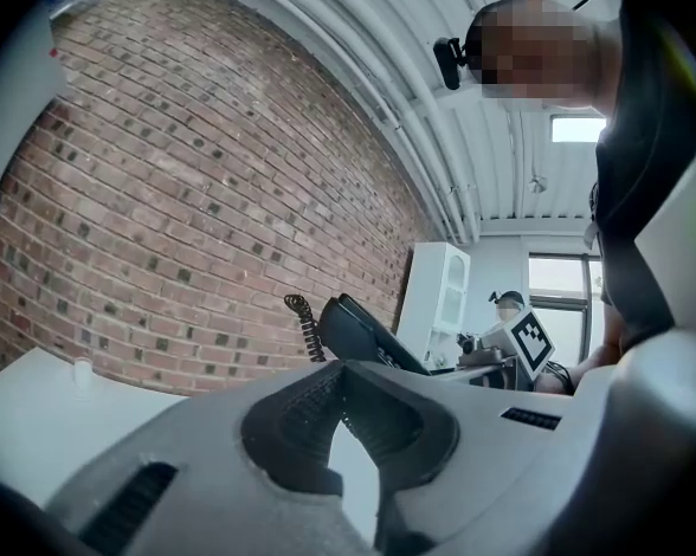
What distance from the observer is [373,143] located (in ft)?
3.577

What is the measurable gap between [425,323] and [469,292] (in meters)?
1.426

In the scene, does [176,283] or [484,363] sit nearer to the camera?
[484,363]

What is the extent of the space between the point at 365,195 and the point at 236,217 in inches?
30.48

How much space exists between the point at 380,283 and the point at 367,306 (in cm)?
20.1

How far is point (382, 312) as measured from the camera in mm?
1282

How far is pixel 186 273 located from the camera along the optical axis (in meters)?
0.445

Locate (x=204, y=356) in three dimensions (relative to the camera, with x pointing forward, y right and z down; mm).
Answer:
(488, -494, 278)

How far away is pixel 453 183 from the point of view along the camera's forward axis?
149.3 cm

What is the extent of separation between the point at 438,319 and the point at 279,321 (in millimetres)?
1037

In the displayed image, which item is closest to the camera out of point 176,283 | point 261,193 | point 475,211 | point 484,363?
point 484,363

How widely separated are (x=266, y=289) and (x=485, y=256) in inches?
106.57

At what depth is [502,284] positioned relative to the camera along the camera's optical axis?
193.2cm

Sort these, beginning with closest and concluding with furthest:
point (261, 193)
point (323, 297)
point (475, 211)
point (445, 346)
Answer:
point (261, 193) → point (323, 297) → point (445, 346) → point (475, 211)

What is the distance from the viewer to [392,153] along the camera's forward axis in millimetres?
1282

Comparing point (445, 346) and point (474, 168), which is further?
point (474, 168)

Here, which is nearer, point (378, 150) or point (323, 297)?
point (323, 297)

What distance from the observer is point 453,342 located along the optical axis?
43.11 inches

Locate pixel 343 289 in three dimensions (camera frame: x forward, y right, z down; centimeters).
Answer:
(96.8, -2.2, 6.1)

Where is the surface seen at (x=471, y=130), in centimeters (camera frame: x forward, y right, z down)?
(115.0, 114.1, -132.7)

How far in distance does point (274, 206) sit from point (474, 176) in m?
2.168

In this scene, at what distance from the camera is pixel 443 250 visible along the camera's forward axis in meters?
1.297

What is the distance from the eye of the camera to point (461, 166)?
47.91 inches
